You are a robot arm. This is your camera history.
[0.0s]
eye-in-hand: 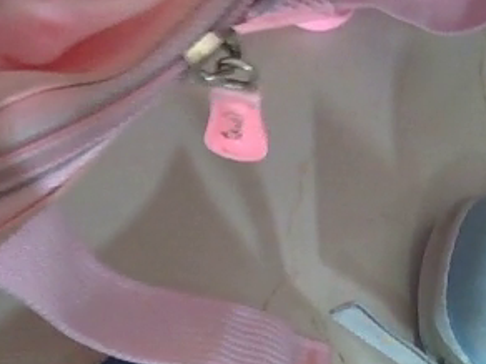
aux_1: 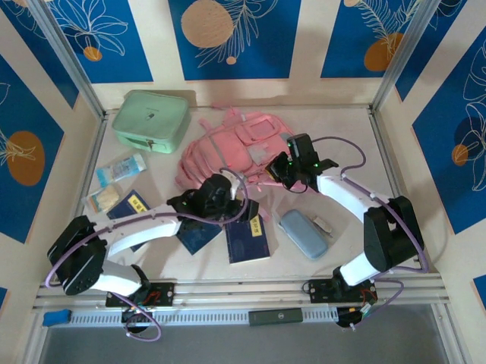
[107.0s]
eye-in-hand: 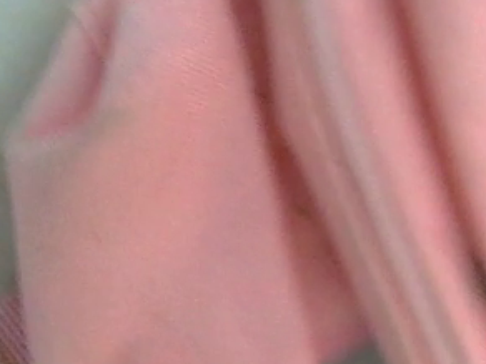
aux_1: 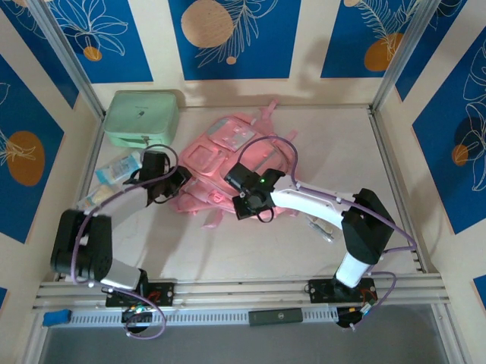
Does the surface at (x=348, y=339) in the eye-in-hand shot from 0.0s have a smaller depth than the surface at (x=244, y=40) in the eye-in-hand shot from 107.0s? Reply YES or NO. NO
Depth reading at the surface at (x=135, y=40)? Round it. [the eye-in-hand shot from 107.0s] 12cm
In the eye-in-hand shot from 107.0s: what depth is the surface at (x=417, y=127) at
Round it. 11cm
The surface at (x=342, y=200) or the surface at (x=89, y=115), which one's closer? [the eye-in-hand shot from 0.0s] the surface at (x=89, y=115)
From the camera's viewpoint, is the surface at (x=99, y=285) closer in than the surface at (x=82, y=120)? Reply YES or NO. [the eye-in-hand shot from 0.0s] NO
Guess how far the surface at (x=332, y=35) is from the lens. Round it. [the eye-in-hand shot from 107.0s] 11cm
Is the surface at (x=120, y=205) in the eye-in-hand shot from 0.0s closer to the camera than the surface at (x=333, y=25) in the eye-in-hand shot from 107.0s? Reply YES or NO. NO
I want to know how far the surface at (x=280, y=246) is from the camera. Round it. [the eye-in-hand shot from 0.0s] 24cm
